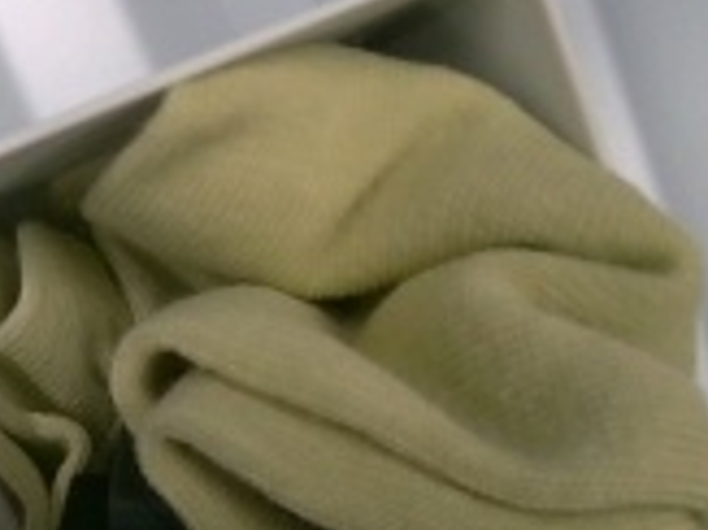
is the spot at pixel [584, 423] closer than 94 millimetres to the camera
Answer yes or no.
Answer: yes
Quick check: how far is the spot at pixel [584, 423] from the spot at pixel [358, 254] (mm)?
Answer: 20
If I'm looking through this camera, how far away is the spot at pixel [571, 258] (mm)?
Answer: 71
camera to the spot at pixel [662, 149] distance pls
(in mm)
Answer: 142
Compute the norm of the vector from the spot at pixel [397, 440] to the spot at pixel [662, 149]. (in mm)
Answer: 91
Give the 3D distance separating the spot at pixel [67, 45] and the spot at pixel [571, 258]. (in mm)
Answer: 75
